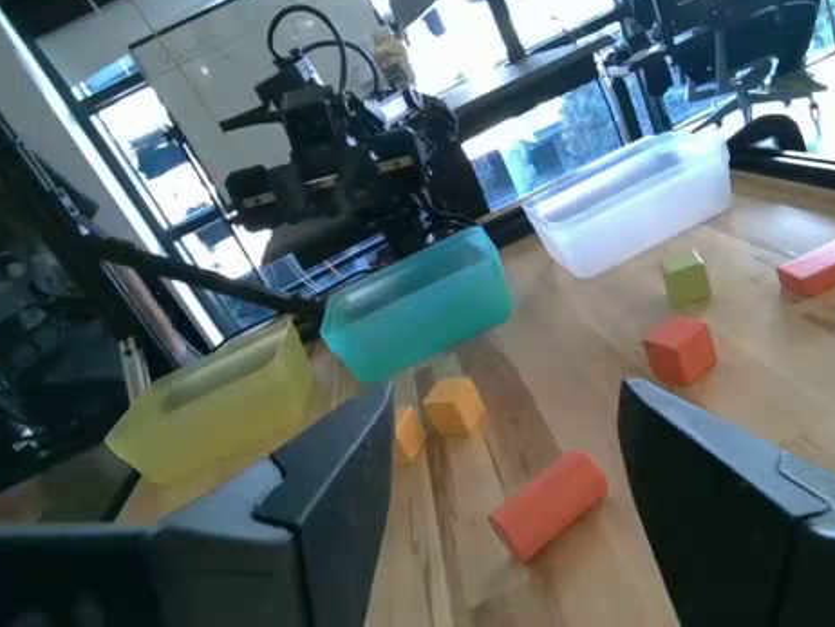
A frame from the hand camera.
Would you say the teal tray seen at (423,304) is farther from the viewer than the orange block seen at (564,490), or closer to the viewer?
farther
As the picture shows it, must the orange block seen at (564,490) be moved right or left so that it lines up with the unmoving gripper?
left
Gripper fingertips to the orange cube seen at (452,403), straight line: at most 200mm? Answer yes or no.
No
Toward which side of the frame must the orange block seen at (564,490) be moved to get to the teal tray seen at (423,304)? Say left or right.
left
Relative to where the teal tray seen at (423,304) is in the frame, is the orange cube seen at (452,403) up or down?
down
